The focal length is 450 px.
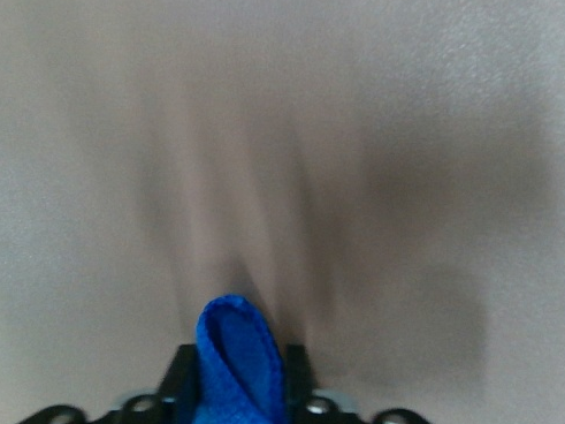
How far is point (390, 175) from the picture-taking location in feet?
0.440

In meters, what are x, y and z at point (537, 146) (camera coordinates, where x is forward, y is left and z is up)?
(0.122, -0.070, 0.018)

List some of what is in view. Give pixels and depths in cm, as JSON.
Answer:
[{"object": "towel", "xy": [235, 394], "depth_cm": 13.6}]

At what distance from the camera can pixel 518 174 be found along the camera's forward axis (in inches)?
4.92

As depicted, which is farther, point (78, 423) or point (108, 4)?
point (108, 4)

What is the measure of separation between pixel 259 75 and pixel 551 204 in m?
0.092

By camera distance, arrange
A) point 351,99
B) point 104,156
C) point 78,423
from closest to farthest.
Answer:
point 78,423 < point 351,99 < point 104,156

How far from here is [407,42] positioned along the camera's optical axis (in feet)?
0.411

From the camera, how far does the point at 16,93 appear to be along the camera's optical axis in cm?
16.4

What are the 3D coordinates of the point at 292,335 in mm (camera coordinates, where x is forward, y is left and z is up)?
(153, -3, -42)

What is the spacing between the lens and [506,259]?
13.0 cm

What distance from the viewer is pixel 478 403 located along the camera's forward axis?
0.141 metres

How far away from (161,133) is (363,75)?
6.9 cm

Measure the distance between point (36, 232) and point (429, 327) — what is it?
15.1 centimetres

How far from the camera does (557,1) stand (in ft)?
0.375

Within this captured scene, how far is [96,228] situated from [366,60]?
0.114m

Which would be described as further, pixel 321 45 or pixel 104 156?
pixel 104 156

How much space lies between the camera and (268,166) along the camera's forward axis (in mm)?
144
